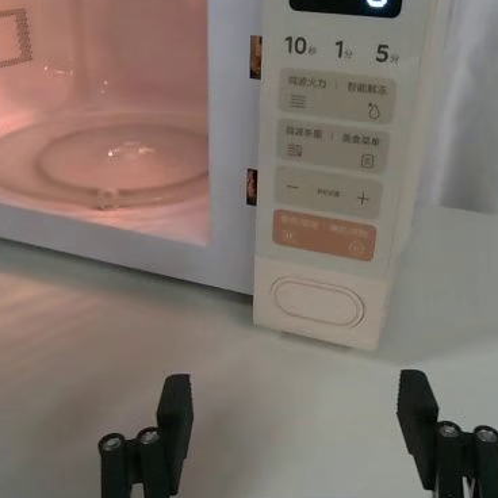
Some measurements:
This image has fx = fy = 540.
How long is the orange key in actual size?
5.8 cm
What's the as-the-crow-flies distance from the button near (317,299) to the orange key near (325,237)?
4.4 cm
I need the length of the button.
5.7 cm
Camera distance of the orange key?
30.2 cm
